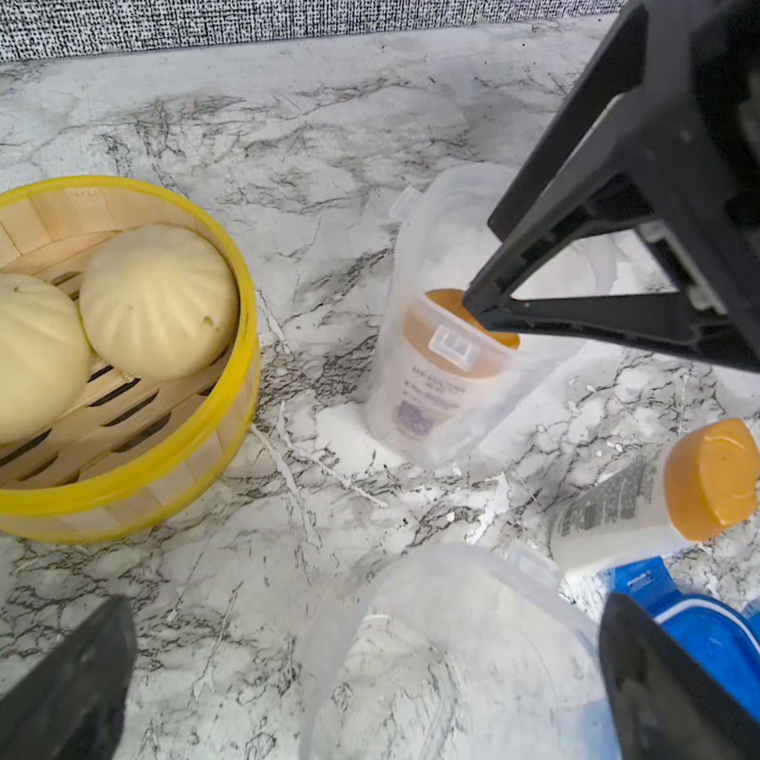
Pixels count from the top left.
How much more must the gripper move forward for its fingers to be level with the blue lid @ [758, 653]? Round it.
Around 9 cm to go.
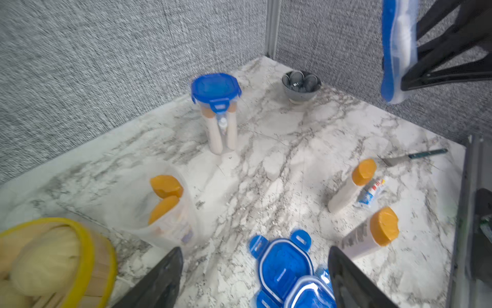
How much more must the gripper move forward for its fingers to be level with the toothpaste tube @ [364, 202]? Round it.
Around 19 cm to go.
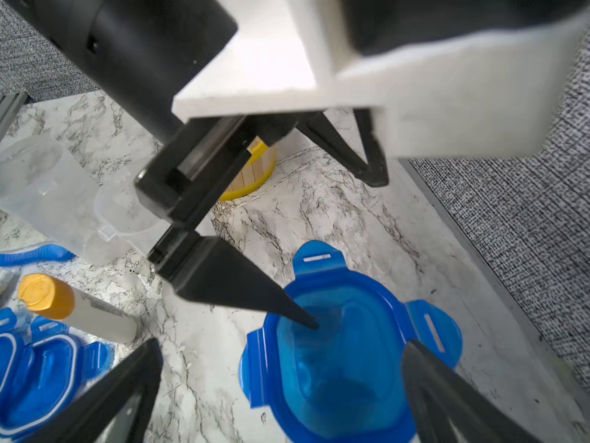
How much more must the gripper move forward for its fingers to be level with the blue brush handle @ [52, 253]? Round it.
Around 21 cm to go.
